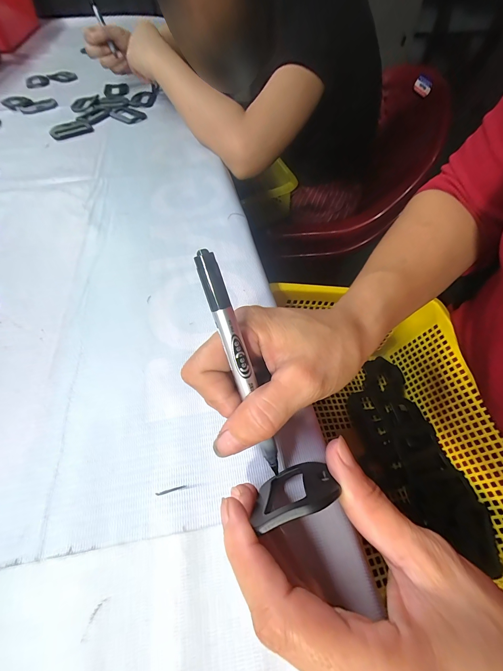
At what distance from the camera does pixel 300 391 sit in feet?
0.454

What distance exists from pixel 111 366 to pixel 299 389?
150mm

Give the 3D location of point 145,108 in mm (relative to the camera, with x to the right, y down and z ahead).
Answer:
(-180, -386, 500)

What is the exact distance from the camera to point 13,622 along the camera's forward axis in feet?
0.454

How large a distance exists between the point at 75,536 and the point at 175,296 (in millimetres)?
176

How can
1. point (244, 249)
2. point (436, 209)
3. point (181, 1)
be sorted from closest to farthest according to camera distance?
point (436, 209), point (244, 249), point (181, 1)

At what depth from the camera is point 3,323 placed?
0.240 metres

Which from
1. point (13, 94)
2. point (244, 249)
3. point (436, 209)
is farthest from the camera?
point (13, 94)

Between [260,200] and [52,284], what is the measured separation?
1.623 feet

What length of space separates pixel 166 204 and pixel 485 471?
17.60 inches

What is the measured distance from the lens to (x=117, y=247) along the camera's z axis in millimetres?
295

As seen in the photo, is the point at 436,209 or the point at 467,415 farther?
the point at 467,415

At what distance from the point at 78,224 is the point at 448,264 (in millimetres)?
364

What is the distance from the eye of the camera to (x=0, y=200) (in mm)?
349

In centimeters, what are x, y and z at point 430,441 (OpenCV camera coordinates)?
(20.3, 12.0, 33.3)

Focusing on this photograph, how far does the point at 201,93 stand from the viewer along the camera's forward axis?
40.1 cm

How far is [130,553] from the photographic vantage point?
15.3 cm

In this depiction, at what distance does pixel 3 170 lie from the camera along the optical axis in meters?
0.390

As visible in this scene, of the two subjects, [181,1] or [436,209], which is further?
[181,1]

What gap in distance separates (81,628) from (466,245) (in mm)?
353

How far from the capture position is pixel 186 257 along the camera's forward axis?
0.914 feet

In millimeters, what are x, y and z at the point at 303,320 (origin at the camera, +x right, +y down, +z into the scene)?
(28, -8, 155)

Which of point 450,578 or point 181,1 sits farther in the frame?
point 181,1
